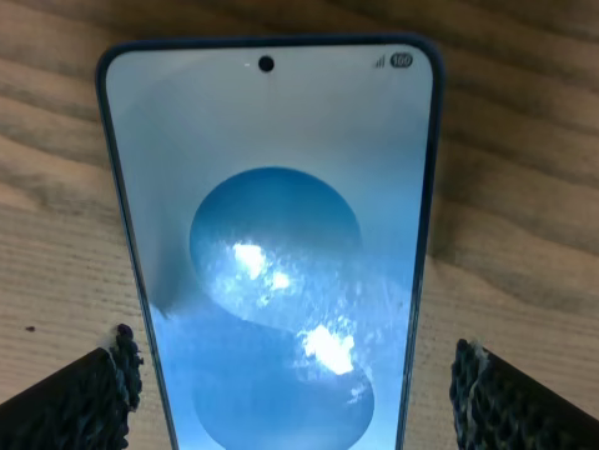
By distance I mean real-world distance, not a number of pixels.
The direct distance between the spot at <516, 300> and the spot at <268, 204> works out to 79 millimetres.
The spot at <516, 300> sits 118 millimetres from the camera.
The spot at <23, 65> appears at a camera distance of 94 millimetres.
From where the picture was taken, the spot at <10, 238> is about 111 millimetres away.
The distance between the lens and the spot at <384, 36> is 85 millimetres.
The distance separating the spot at <384, 36> and the spot at <468, 38> is roughly 22 millimetres.
